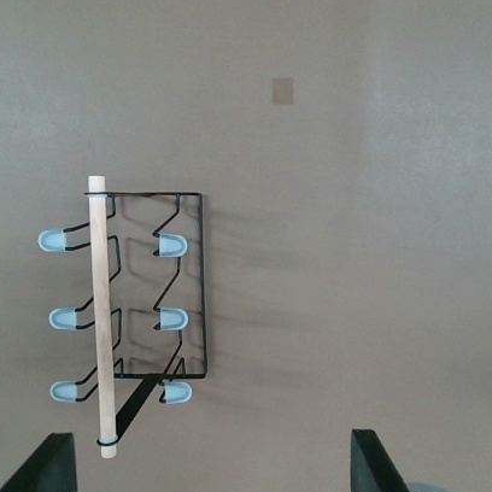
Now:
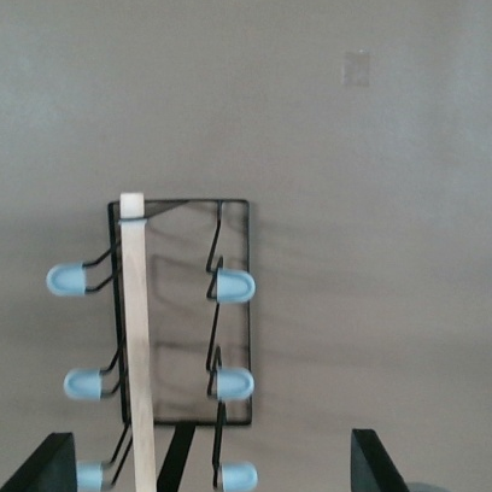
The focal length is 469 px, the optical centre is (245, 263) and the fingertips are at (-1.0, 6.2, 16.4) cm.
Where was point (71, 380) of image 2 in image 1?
[54, 315]
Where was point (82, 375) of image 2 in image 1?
[62, 312]
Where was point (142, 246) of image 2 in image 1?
[104, 213]
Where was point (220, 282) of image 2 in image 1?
[161, 243]
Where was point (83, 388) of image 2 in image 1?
[63, 320]
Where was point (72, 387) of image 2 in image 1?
[55, 320]
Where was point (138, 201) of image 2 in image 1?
[100, 181]
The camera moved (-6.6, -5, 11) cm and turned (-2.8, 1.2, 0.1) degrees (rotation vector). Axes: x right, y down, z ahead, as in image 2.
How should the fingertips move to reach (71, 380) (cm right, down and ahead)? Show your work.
Match in image 1: (54, 315)
Lens distortion: small
With the camera's turn undone = (54, 315) rotated by (2.8, -1.2, -0.1) degrees = (43, 293)
Parallax in y = 293 - 380 = -87 px
Pixels from centre = 293 - 263 = 30 px
Depth = (focal length × move down - pixels from centre × move ahead) / parallax = (469 × (-5) - 30 × 11) / (-87) = (-2345 - 330) / (-87) = -2675 / (-87) = 30.7 cm
Right of the camera = (x - centre x) × depth / focal length = (71 - 245) × 30.7 / 469 = -11.4 cm
Down from the camera = (y - centre y) × depth / focal length = (380 - 263) × 30.7 / 469 = 7.7 cm
Offset = (right, down, depth) - fingertips = (-11.4, 7.7, 30.7) - (-1.0, 6.2, 16.4) = (-10.4, 1.5, 14.3) cm
Between the fingers? no
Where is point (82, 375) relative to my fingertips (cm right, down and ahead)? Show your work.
Match in image 1: (62, 312)
Lens distortion: small
With the camera's turn undone = (62, 312) rotated by (2.8, -1.2, -0.1) degrees = (51, 290)
Parallax in y = 290 - 375 = -85 px
Pixels from centre = 290 - 263 = 27 px
Depth = (focal length × move down - pixels from centre × move ahead) / parallax = (469 × (-5) - 27 × 11) / (-85) = (-2345 - 297) / (-85) = -2642 / (-85) = 31.1 cm
Right of the camera = (x - centre x) × depth / focal length = (82 - 245) × 31.1 / 469 = -10.8 cm
Down from the camera = (y - centre y) × depth / focal length = (375 - 263) × 31.1 / 469 = 7.4 cm
Offset = (right, down, depth) - fingertips = (-10.8, 7.4, 31.1) - (-1.0, 6.2, 16.4) = (-9.8, 1.2, 14.7) cm
Between the fingers? no
